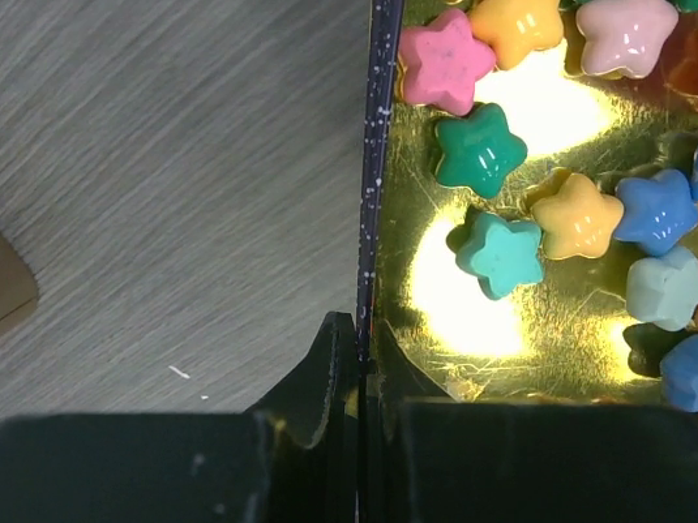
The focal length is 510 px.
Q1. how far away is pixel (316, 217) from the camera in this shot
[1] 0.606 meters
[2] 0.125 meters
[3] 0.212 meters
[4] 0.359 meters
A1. [3] 0.212 meters

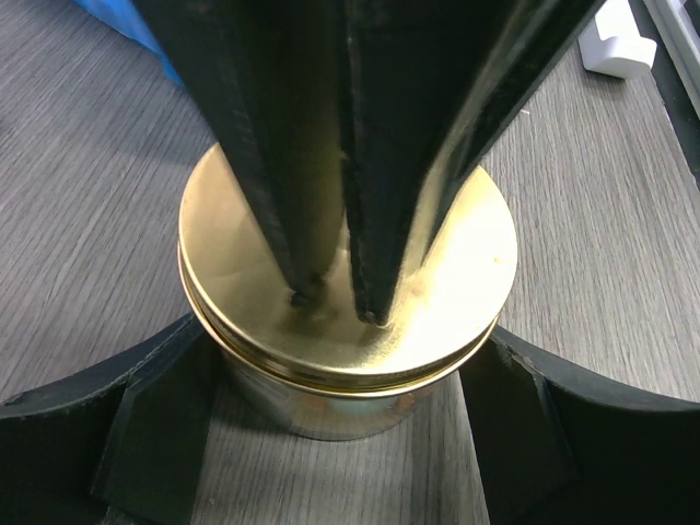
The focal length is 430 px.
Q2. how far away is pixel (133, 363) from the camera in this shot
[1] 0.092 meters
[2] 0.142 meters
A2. [1] 0.092 meters

